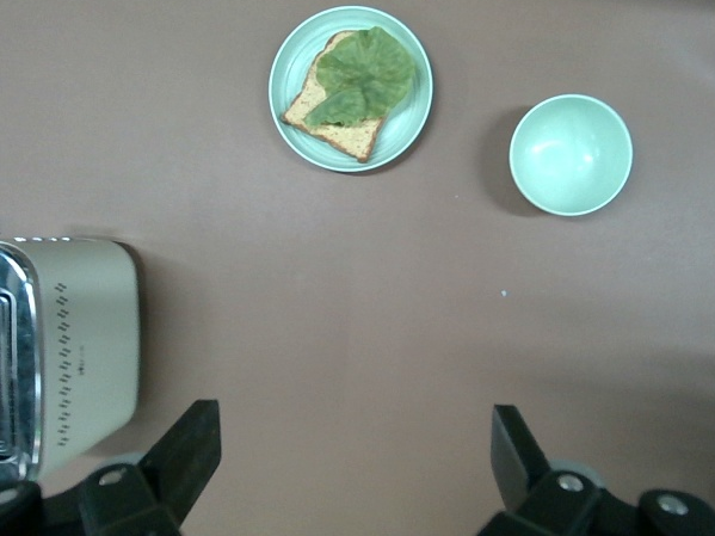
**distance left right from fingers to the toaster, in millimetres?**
318 millimetres left

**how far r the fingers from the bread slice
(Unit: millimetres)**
440 millimetres

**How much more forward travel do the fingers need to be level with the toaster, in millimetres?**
309 millimetres

